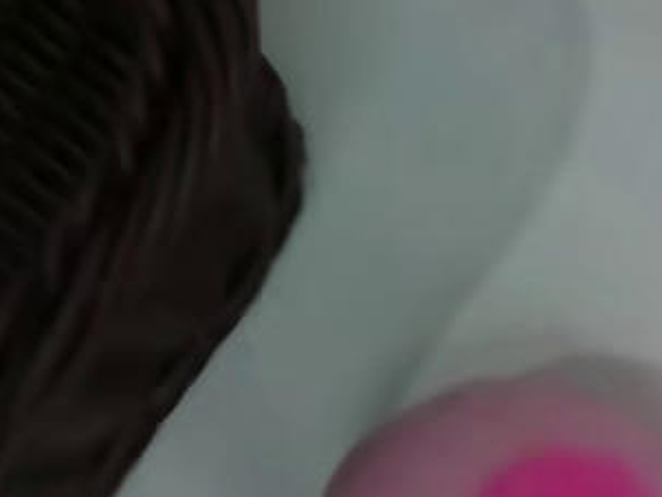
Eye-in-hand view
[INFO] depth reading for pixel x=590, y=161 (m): 0.297
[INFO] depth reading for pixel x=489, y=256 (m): 0.302
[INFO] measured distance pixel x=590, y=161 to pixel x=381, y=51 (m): 0.055
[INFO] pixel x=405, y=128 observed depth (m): 0.310
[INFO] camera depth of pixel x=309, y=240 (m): 0.316
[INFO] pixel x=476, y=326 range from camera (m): 0.302
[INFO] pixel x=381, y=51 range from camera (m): 0.313
